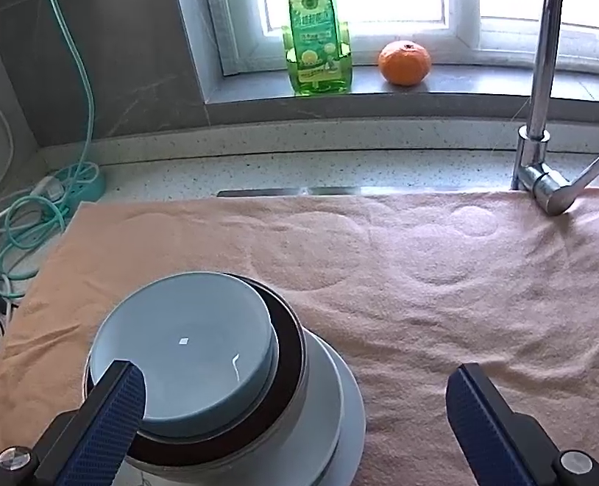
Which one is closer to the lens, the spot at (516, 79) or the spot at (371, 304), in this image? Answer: spot at (371, 304)
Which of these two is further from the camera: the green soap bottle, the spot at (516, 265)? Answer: green soap bottle
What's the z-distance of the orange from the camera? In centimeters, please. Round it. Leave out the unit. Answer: 58
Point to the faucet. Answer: (549, 65)
